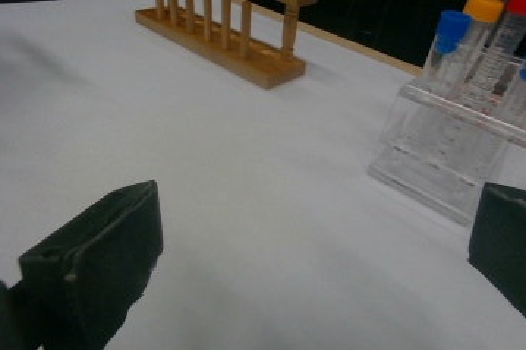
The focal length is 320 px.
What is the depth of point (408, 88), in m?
0.201
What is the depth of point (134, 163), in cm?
22.4
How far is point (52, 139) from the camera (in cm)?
23.1
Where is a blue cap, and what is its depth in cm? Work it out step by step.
Location: (454, 22)
Edges: (436, 27), (461, 36)
Span in the image = √((461 - 436)² + (36 - 27)²) = 27 px
Actual span ≈ 1.4 cm
Distance = focal length · actual span / span in the image = 320 · 1.4 / 27 = 16.6 cm
